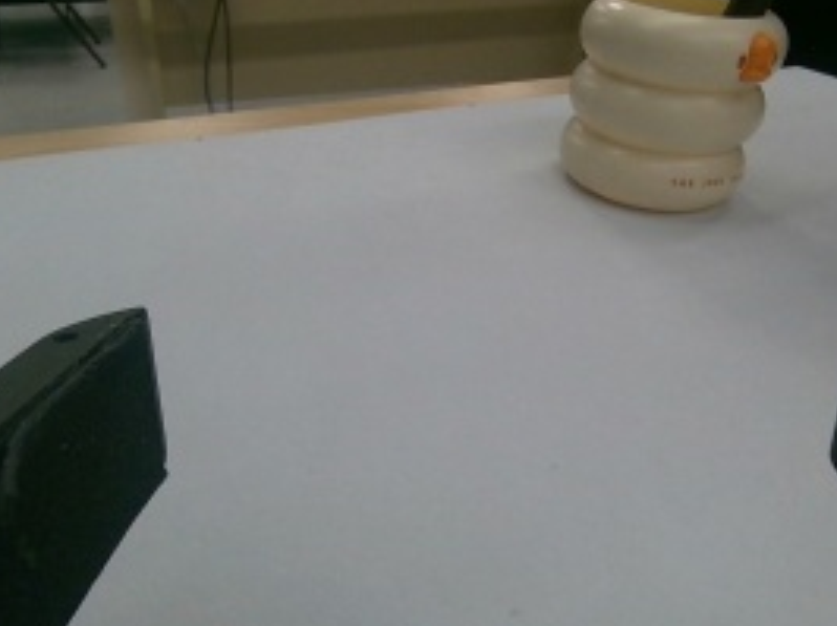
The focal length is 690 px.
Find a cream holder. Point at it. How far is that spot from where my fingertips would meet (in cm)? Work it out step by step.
Where the fingertips would meet: pixel (485, 333), depth ≈ 11.2 cm
Cream holder: pixel (662, 92), depth ≈ 33.6 cm
Forward = object depth - fingertip depth = 33.6 - 11.2 = 22.4 cm
Right of the fingertips ≈ 10.7 cm
Down from the fingertips ≈ -11.5 cm
Distance = √(forward² + right² + down²) = √(22.4² + 10.7² + (-11.5)²) = 27.4 cm
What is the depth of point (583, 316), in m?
0.283
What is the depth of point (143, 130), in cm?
47.2
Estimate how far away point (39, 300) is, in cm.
26.3
